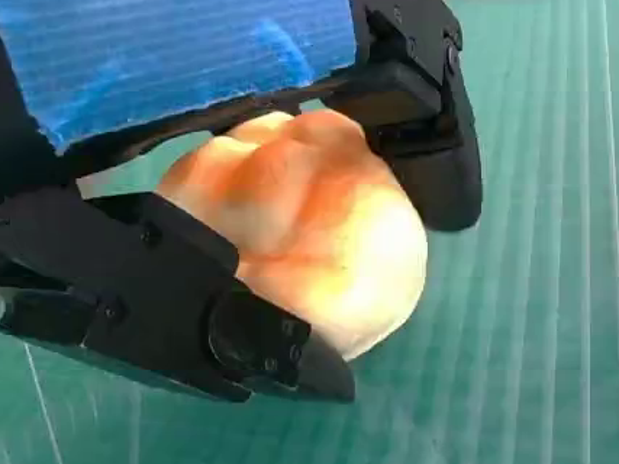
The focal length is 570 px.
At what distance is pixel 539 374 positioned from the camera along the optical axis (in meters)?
0.168

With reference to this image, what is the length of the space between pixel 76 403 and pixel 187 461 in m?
0.054

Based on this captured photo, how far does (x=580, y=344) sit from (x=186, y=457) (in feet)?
0.422

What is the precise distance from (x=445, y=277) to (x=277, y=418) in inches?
3.05

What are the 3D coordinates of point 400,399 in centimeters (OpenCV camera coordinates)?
(2.9, 5.2, 17.5)

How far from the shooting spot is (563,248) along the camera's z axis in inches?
7.94

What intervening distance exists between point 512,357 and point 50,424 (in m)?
0.158

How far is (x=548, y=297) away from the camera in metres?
0.187

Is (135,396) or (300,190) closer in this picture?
(300,190)

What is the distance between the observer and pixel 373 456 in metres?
0.164

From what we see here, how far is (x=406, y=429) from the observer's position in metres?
0.167

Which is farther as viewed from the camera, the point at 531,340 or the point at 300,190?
the point at 531,340

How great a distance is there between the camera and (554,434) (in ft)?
0.505

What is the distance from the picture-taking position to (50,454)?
19.5 centimetres

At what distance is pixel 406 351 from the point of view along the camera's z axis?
0.187 m

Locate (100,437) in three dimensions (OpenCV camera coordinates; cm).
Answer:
(-6.8, 6.8, 19.5)
